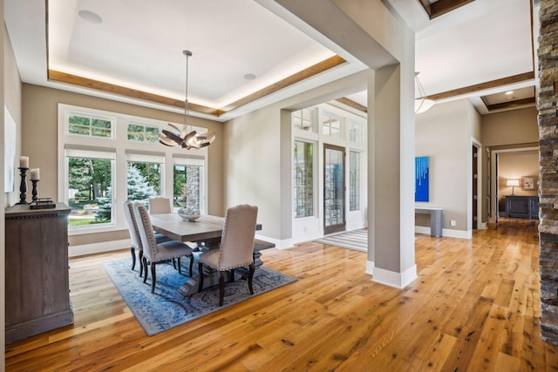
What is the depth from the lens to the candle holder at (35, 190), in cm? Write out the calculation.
Edges: (35, 179), (35, 201)
Physical span across the view ≈ 22.1 cm
Span in the image = 201 − 179 = 22 px
Focal length ≈ 260 px
Distance = focal length × physical span / span in the image = 260 × 22.1 / 22 = 261.2 cm
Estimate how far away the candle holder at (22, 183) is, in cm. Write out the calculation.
Edges: (23, 167), (21, 204)
Physical span across the view ≈ 37.8 cm
Span in the image = √((23 − 21)² + (204 − 167)²) = 37 px
Distance = focal length × physical span / span in the image = 260 × 37.8 / 37 = 265.6 cm
